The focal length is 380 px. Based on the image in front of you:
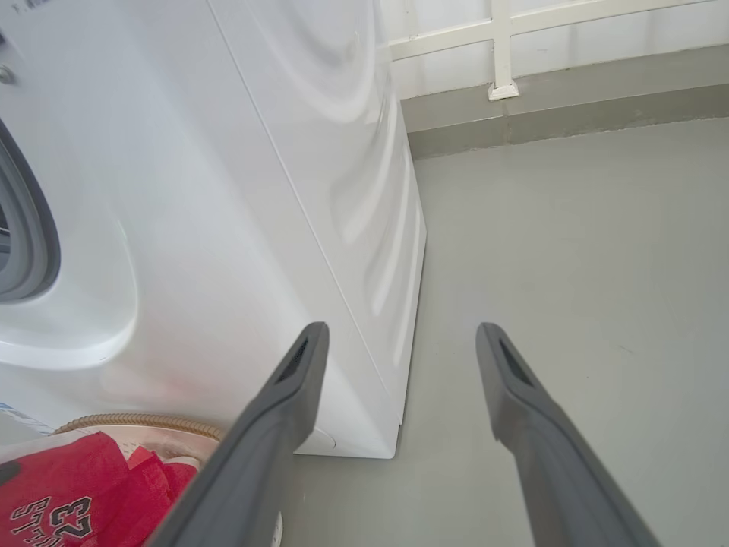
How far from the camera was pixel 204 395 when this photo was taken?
1.201 ft

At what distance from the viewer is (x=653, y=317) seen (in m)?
0.470

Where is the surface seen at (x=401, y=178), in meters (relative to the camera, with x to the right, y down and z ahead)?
(0.054, -0.139, 0.540)

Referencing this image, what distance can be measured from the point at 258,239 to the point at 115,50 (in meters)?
0.102

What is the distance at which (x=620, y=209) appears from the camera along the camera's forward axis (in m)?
0.638

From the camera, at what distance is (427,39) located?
0.876m

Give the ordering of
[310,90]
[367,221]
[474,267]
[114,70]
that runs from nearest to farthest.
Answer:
[114,70] → [310,90] → [367,221] → [474,267]

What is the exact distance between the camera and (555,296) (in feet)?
1.789

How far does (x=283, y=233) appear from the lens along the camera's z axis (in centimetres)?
23.3

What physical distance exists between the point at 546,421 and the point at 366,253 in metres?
0.309

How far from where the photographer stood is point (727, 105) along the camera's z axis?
0.744m

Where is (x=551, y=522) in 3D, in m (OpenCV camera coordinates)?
(0.030, 0.041, 0.058)

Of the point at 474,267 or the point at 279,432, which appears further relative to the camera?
the point at 474,267

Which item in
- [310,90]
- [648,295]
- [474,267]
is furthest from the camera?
[474,267]

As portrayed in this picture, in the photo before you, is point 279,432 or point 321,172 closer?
point 279,432

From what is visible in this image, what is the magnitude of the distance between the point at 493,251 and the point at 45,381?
2.135ft

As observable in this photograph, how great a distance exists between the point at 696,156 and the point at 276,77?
0.861 meters

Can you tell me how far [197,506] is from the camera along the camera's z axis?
0.058 metres

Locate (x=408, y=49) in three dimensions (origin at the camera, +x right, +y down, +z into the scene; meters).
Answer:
(0.108, -0.549, 0.899)

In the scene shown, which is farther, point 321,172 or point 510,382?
point 321,172

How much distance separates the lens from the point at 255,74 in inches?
8.36

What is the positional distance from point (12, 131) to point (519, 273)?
60.5cm

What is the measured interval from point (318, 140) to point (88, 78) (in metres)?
0.150
